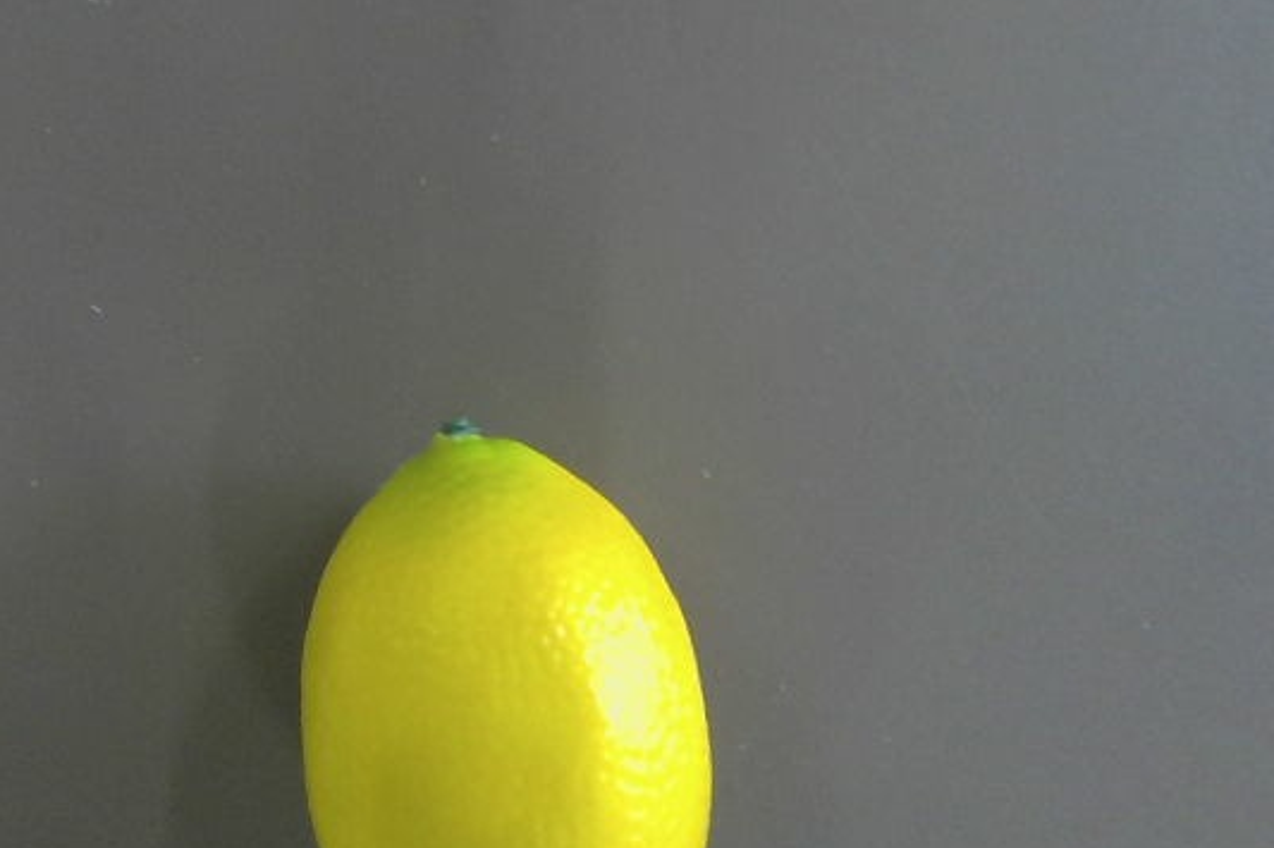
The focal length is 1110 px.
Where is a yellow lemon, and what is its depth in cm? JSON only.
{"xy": [505, 698], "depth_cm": 16.1}
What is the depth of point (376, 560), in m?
0.175
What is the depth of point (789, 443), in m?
0.220
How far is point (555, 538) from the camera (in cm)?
17.2
